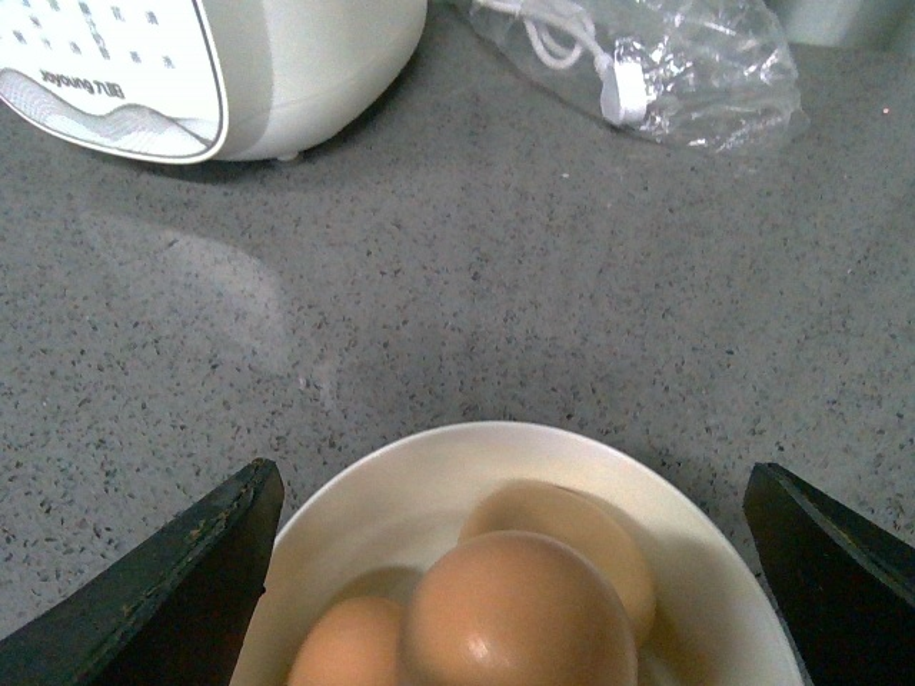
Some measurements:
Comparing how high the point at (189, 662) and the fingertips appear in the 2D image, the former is lower.
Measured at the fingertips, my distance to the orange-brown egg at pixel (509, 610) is 2.4 cm.
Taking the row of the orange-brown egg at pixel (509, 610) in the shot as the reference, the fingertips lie above it.
